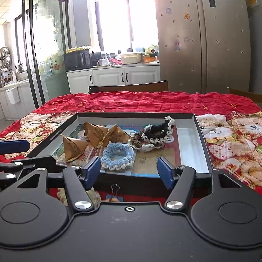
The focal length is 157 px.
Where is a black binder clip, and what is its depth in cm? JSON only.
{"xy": [115, 188], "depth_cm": 20.8}
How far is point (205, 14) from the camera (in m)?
1.027
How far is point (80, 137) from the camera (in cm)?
37.0
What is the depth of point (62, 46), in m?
2.110
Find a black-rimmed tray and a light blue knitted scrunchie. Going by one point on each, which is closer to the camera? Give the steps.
Black-rimmed tray: pixel (198, 128), depth ≈ 30.6 cm
Light blue knitted scrunchie: pixel (118, 157), depth ≈ 27.0 cm
Comparison: 27.0 < 30.6
Closer to the camera: light blue knitted scrunchie
